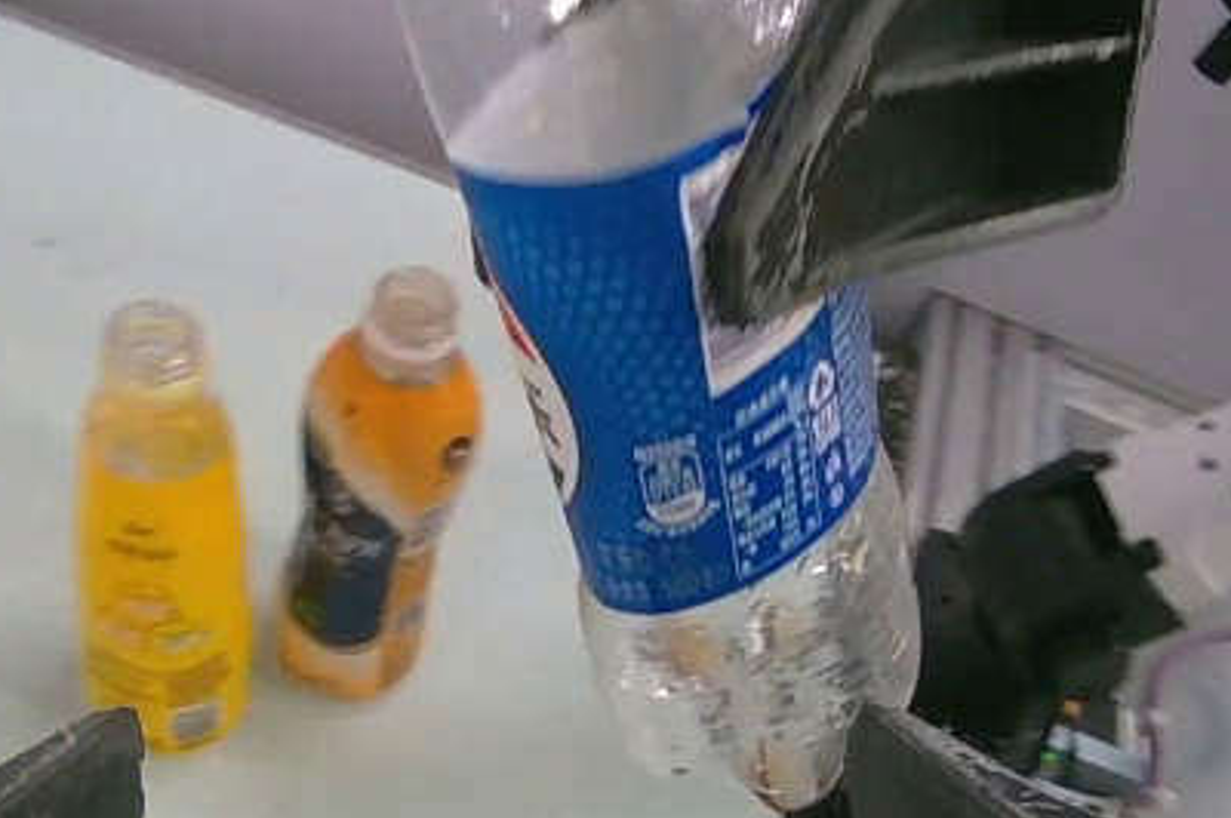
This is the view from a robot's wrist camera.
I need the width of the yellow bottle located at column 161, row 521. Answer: 0.054 m
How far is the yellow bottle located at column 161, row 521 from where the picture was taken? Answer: 0.385 m
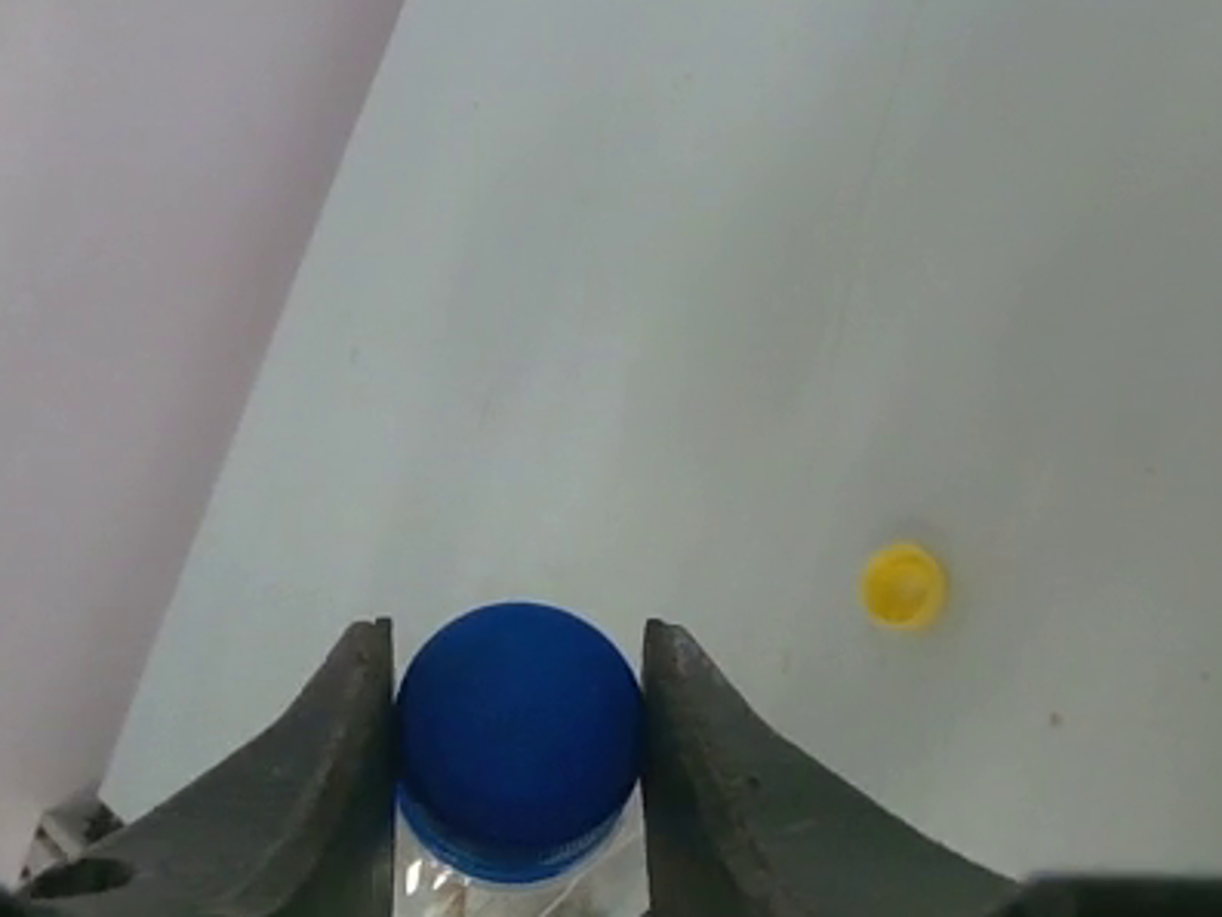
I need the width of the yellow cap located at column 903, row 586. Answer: 0.030 m
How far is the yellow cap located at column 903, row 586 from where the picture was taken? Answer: 0.434 m
